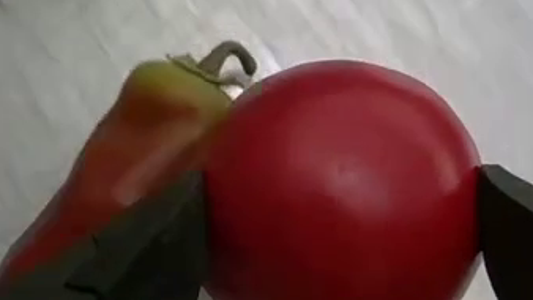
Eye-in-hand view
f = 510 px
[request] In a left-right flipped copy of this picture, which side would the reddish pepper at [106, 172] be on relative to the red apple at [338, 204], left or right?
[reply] Right
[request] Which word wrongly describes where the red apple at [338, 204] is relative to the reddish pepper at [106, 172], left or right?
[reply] Left
